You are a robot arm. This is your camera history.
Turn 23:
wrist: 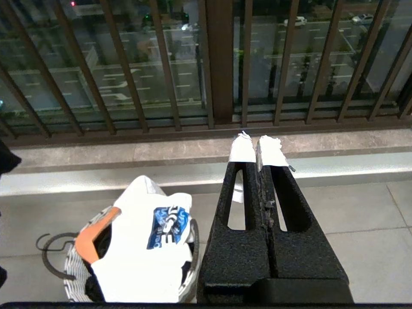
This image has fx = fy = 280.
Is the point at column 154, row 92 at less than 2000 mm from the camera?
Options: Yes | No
Yes
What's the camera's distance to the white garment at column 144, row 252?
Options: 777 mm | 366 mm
777 mm
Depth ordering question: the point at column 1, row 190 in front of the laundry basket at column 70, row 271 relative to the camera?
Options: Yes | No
No
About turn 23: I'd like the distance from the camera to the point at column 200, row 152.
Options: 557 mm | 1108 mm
1108 mm
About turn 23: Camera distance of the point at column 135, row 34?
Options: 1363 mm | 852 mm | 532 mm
852 mm
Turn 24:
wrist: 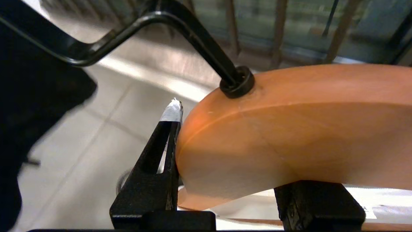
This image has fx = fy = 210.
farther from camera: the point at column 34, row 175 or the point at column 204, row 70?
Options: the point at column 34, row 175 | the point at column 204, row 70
the point at column 34, row 175
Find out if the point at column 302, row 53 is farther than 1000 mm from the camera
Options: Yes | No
No
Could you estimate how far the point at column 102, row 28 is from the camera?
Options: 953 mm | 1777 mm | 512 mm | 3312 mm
953 mm
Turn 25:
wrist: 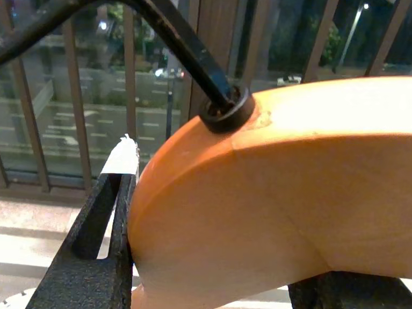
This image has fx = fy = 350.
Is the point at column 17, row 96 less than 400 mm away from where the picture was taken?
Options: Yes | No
No
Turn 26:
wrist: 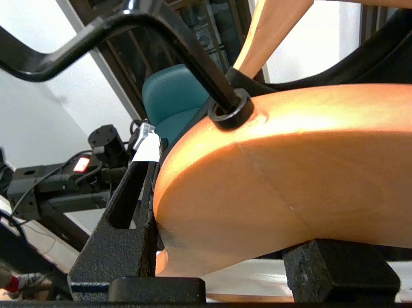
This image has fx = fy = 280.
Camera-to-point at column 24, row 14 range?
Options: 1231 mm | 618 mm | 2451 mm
1231 mm
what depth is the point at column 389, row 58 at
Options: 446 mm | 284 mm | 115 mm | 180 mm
284 mm
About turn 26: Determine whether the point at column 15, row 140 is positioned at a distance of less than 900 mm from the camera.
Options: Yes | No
No
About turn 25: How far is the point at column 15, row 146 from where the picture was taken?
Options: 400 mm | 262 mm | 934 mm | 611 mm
934 mm
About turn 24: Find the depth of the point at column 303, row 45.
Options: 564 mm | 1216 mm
564 mm
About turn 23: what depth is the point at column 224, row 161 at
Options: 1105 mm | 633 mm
1105 mm
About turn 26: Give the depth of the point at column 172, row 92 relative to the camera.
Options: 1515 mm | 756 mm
1515 mm
